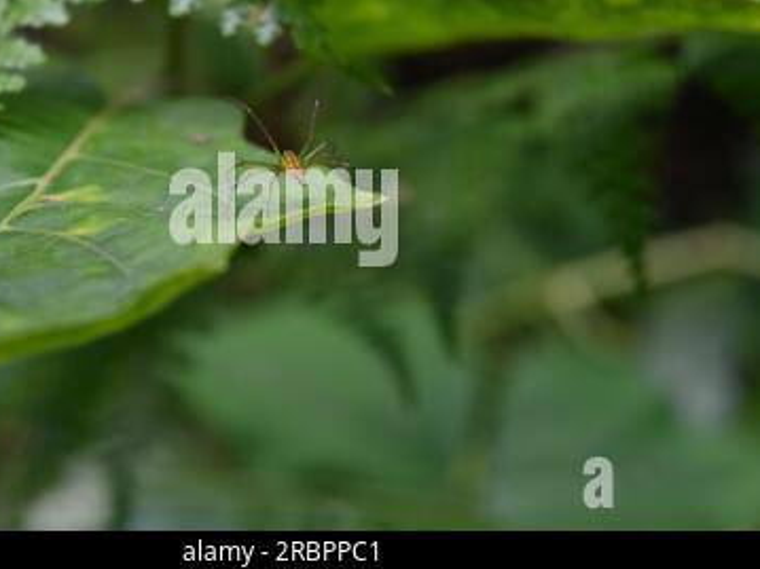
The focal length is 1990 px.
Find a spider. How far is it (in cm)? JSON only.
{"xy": [288, 155], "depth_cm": 32.6}
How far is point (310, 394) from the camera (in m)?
0.623
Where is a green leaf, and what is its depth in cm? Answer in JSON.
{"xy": [327, 392], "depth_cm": 62.3}
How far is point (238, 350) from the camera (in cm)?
64.0
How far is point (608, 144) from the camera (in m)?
0.408
